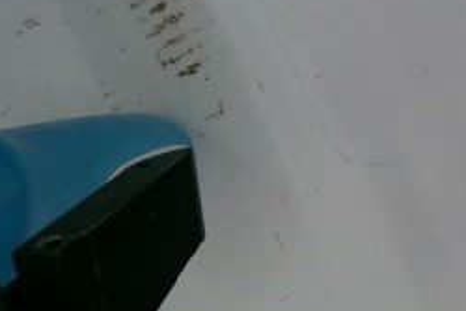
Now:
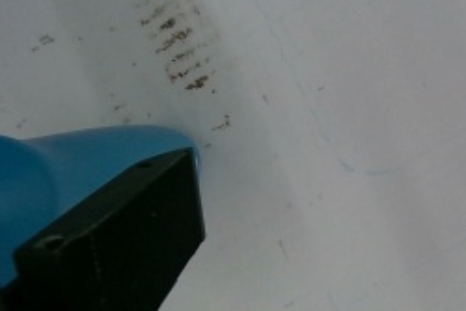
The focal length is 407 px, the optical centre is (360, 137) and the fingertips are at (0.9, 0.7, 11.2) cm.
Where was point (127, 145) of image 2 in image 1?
[116, 136]
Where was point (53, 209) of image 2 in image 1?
[23, 207]
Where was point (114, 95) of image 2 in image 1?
[103, 82]
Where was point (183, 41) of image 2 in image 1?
[175, 26]
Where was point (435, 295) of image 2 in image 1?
[434, 289]
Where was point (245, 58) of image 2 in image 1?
[239, 44]
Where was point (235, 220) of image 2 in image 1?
[230, 212]
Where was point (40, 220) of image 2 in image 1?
[12, 216]
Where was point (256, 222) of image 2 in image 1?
[252, 214]
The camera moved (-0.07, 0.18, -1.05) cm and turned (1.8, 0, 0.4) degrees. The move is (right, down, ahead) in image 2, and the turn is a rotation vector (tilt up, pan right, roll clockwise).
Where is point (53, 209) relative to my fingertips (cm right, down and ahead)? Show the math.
Same point in image 1: (23, 207)
Lens distortion: small
Without the rotation = (23, 207) rotated by (-1.8, 0, -0.4) degrees = (22, 223)
Disparity in x = 22 - 53 = -31 px
Pixels from centre = 22 - 360 = -338 px
Depth = (focal length * move right - pixels from centre * move ahead) / disparity = (407 * (-0.07) - (-338) * (-1.05)) / (-31) = (-28.49 - 354.9) / (-31) = -383.39 / (-31) = 12.4 cm
Right of the camera = (x - centre x) * depth / focal length = (53 - 360) * 12.4 / 407 = -9.4 cm
Down from the camera = (y - centre y) * depth / focal length = (209 - 137) * 12.4 / 407 = 2.2 cm
Offset = (right, down, depth) - fingertips = (-9.4, 2.2, 12.4) - (0.9, 0.7, 11.2) = (-10.3, 1.5, 1.2) cm
Between the fingers? no
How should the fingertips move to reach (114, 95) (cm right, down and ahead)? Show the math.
Same point in image 1: (103, 82)
Lens distortion: small, but the parallax is too slight for a reliable depth
Estimated depth ~ 27.5 cm
Right of the camera ~ -16.8 cm
Down from the camera ~ -2.8 cm
Offset = (right, down, depth) - fingertips = (-16.8, -2.8, 27.5) - (0.9, 0.7, 11.2) = (-17.7, -3.5, 16.3) cm
Between the fingers? no
